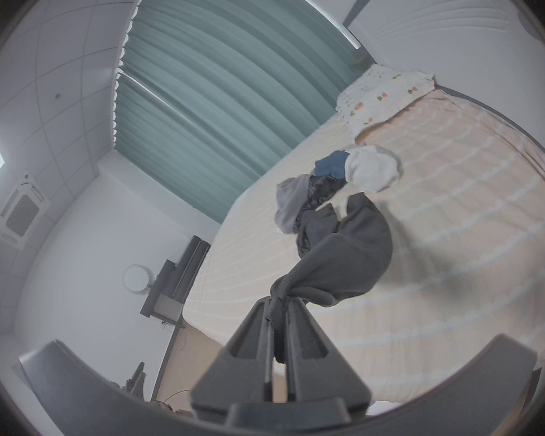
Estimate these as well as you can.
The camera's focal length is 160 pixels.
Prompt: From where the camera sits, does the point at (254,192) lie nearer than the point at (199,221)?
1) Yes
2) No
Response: 1) Yes

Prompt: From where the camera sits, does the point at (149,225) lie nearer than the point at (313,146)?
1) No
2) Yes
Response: 1) No

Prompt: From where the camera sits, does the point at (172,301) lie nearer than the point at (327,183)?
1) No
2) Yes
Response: 1) No

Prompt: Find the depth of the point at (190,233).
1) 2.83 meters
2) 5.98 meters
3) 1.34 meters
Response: 1) 2.83 meters

